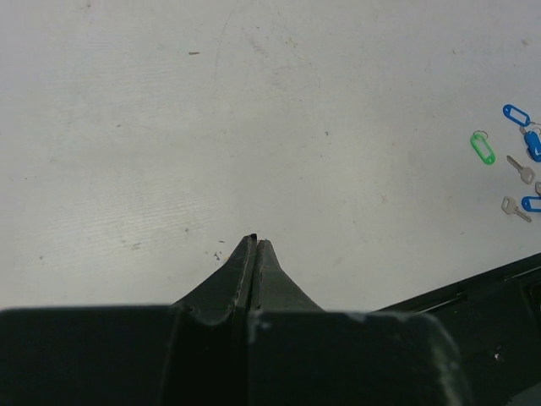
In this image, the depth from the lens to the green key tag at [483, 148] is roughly 468 millimeters.
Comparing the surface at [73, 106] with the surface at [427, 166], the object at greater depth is the surface at [427, 166].
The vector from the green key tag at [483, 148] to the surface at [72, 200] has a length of 526 millimeters.
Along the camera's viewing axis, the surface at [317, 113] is 415 millimeters out.
